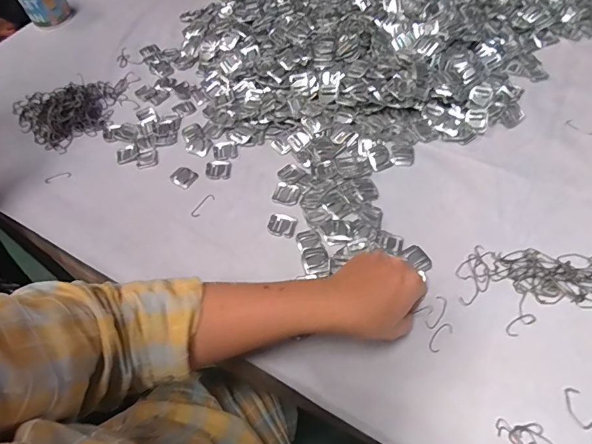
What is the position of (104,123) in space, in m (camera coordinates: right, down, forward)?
(-0.309, -0.159, 0.657)

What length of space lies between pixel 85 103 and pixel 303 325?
0.534 meters

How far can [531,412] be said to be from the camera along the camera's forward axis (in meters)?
0.401

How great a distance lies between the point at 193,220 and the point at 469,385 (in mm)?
375

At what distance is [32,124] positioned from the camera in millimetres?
659

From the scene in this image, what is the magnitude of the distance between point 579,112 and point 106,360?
0.687m

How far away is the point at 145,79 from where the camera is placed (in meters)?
0.711

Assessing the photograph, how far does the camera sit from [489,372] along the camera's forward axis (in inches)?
16.63

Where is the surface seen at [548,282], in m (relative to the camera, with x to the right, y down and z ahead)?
(0.282, 0.068, 0.472)

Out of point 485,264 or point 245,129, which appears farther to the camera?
point 245,129

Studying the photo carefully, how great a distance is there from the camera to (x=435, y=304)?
0.461 metres

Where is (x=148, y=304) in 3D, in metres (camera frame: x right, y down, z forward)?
(-0.121, 0.068, 0.332)

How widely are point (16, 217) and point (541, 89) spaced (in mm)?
790

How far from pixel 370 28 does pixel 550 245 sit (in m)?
0.401

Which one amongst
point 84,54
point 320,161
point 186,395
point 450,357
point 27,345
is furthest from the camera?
point 84,54

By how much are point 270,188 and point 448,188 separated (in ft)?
0.780

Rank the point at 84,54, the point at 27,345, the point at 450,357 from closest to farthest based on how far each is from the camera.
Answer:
the point at 27,345, the point at 450,357, the point at 84,54

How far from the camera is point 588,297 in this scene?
0.460m

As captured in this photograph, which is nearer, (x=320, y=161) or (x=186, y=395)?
(x=186, y=395)

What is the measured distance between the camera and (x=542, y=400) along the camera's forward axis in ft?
1.331

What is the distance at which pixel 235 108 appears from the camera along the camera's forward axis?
64.2 centimetres

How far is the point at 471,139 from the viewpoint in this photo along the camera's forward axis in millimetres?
595

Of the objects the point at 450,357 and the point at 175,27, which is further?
the point at 175,27
